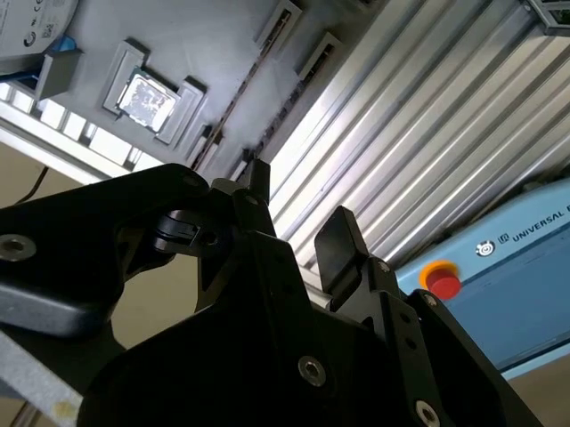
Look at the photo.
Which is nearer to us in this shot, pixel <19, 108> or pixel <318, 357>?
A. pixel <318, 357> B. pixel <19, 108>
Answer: A. pixel <318, 357>
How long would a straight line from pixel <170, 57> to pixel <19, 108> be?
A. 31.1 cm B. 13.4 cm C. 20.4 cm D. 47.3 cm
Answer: B. 13.4 cm
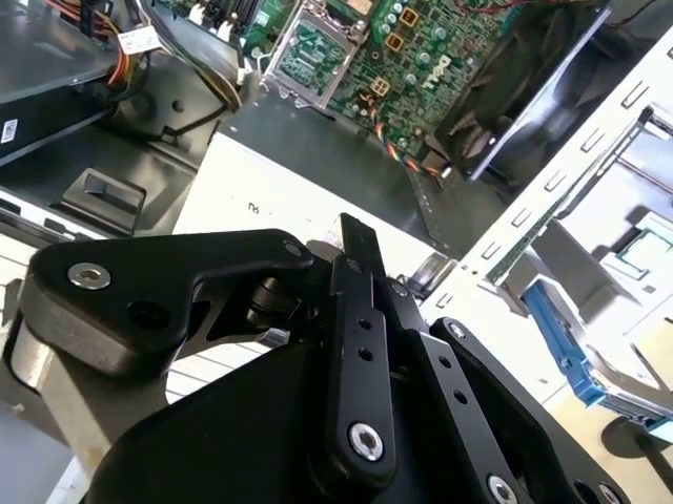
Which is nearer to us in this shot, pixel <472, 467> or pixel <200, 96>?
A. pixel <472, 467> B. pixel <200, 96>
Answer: A. pixel <472, 467>
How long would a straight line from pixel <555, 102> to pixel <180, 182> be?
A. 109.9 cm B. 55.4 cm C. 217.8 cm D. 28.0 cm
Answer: D. 28.0 cm
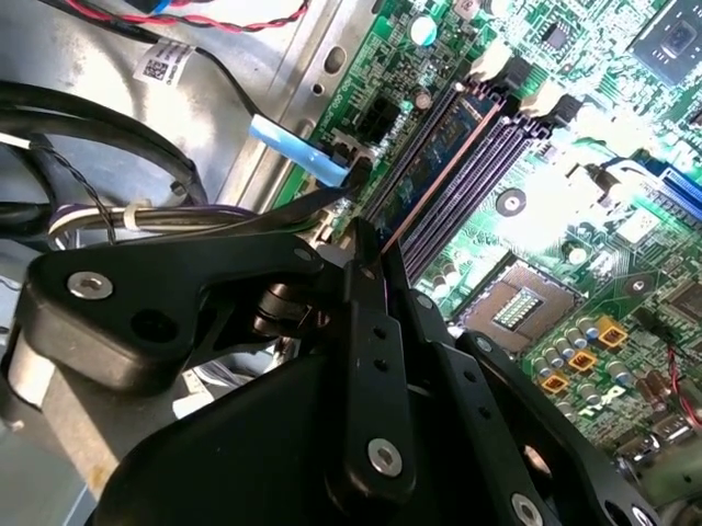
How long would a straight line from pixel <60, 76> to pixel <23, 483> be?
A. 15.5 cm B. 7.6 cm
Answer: A. 15.5 cm
